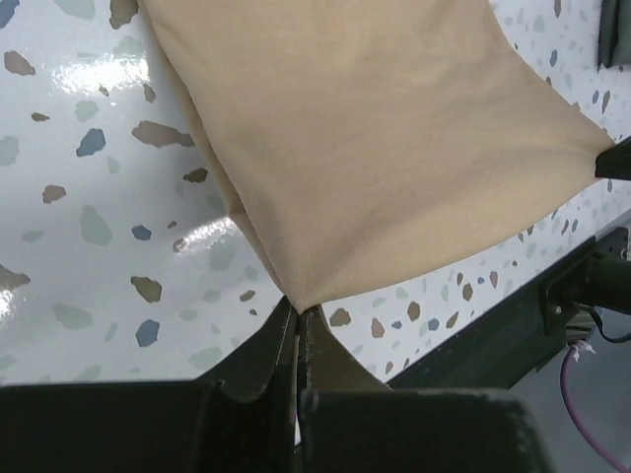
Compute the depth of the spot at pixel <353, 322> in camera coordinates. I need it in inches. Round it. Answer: 12 in
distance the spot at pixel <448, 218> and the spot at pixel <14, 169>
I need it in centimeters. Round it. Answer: 19 cm
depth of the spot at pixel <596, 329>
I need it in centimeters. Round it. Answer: 53 cm
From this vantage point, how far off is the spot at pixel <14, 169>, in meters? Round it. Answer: 0.17 m
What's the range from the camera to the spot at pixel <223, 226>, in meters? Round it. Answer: 0.22 m
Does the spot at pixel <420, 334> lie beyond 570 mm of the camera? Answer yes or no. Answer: no
